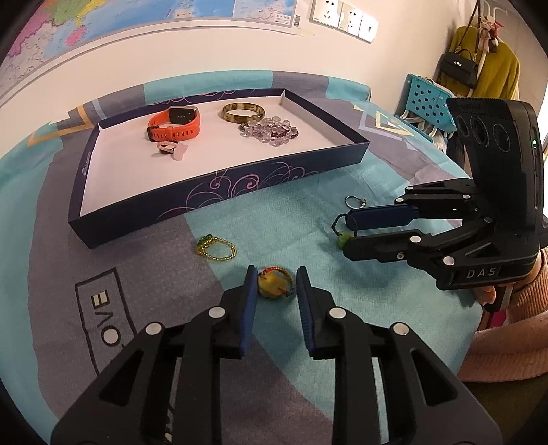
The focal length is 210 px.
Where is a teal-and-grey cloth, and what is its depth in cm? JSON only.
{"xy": [281, 219], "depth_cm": 16.2}
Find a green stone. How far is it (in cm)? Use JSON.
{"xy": [215, 247], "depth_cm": 13.7}
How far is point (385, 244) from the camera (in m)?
0.120
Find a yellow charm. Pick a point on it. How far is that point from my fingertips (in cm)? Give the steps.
Where the fingertips would meet: at (275, 275), depth ≈ 13.1 cm
Yellow charm: at (274, 284), depth ≈ 11.8 cm
Ahead = object depth − fingertip depth = 11.8 − 13.1 = -1.3 cm
Right of the fingertips ≈ -0.1 cm
Down from the fingertips ≈ 0.3 cm
Straight-line distance = √(ahead² + right² + down²) = √((-1.3)² + (-0.1)² + 0.3²) = 1.3 cm
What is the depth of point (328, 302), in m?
0.088
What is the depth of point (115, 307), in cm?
9.4
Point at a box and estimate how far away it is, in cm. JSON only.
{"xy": [219, 191], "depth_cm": 15.3}
